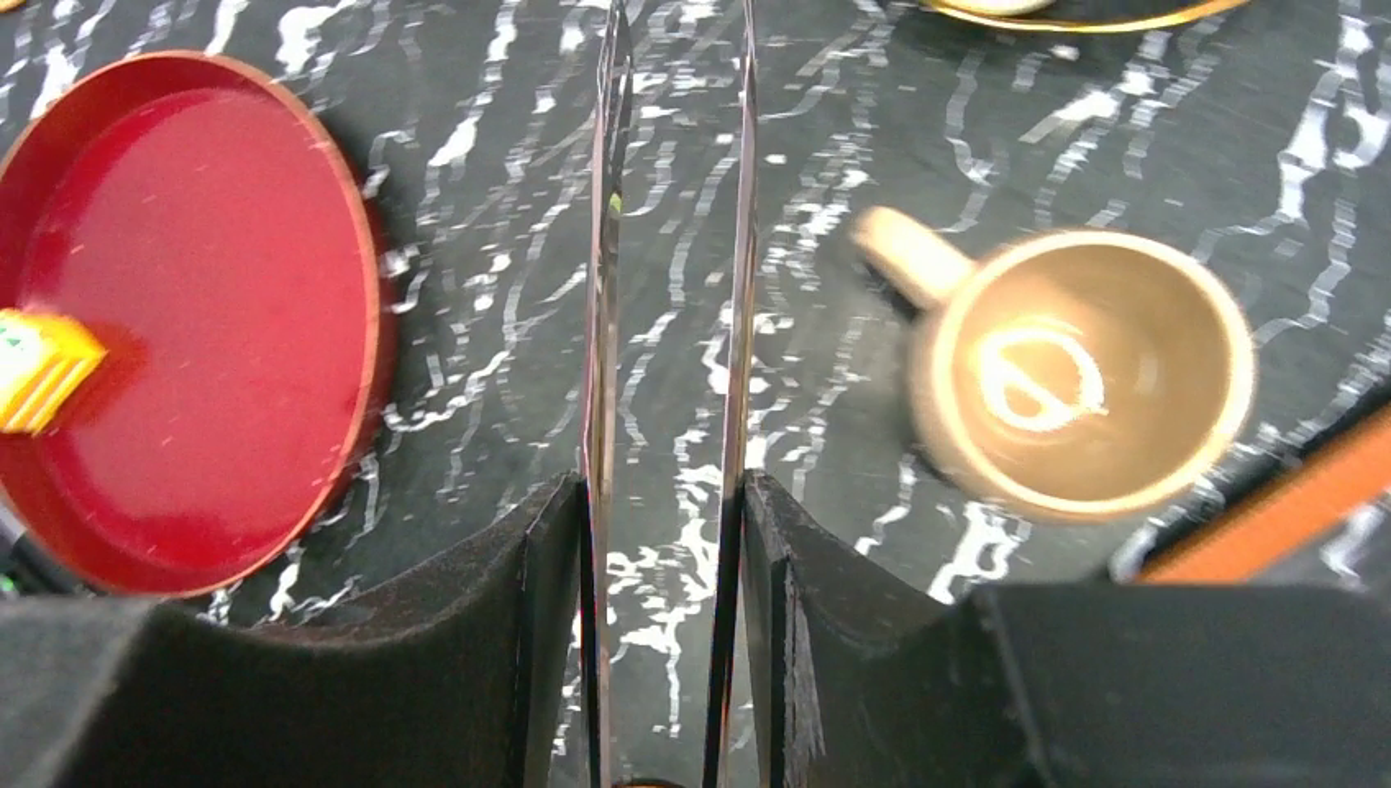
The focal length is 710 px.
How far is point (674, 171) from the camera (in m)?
0.338
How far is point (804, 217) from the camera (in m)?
0.321
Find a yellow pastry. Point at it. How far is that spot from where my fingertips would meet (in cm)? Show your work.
Where the fingertips would meet: at (659, 485), depth ~ 14.9 cm
Yellow pastry: at (43, 366), depth ~ 40.6 cm
Forward = object depth - fingertip depth = 40.6 - 14.9 = 25.7 cm
Right of the fingertips ~ -36.9 cm
Down from the fingertips ~ -3.7 cm
Straight-line distance = sqrt(forward**2 + right**2 + down**2) = sqrt(25.7**2 + (-36.9)**2 + (-3.7)**2) = 45.1 cm
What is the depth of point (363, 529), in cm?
38.4
